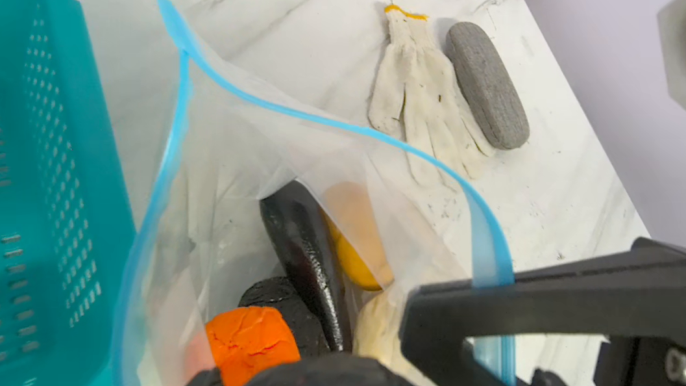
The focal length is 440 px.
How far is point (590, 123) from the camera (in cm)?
71.3
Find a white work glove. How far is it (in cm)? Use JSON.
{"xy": [418, 105], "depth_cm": 48.0}
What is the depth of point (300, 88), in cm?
42.7
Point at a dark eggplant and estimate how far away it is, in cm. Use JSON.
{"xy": [293, 216], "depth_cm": 32.2}
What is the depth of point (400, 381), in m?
0.078
